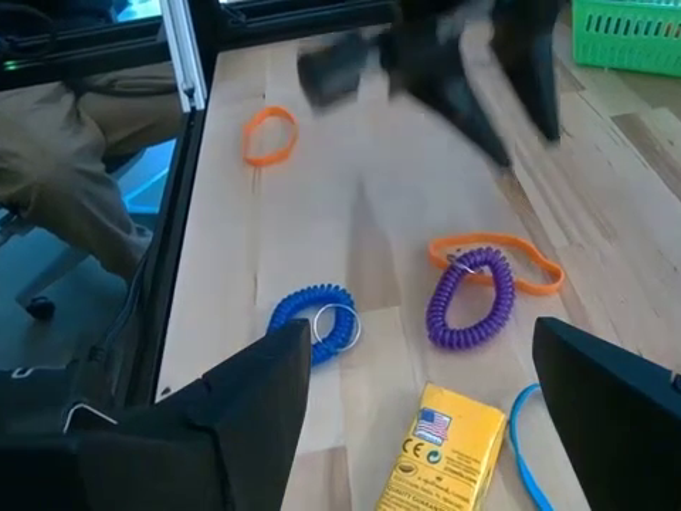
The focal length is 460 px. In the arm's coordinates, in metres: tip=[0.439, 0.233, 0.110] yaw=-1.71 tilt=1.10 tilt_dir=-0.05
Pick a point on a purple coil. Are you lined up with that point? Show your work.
Purple coil: at (471, 300)
Spot straight below the gripper: (458, 468)
Gap right in the picture ≈ 0.016 m
Gap up in the picture ≈ 0.090 m
Picture right, in the arm's axes = (cos(yaw), sin(yaw)) = (cos(-1.71), sin(-1.71)) = (-0.139, -0.990)
Picture up, in the arm's axes = (-sin(yaw), cos(yaw)) = (0.990, -0.139)
Move = gap right · picture right + gap up · picture up = 0.016 · (-0.139, -0.990) + 0.090 · (0.990, -0.139) = (0.087, -0.028) m
New position = tip + move = (0.439, 0.233) + (0.087, -0.028) = (0.526, 0.205) m
Distance to move = √(0.087² + (-0.028)²) = 0.091 m
Lined up (within 0.02 m)? 0.091 ≥ 0.02, so no
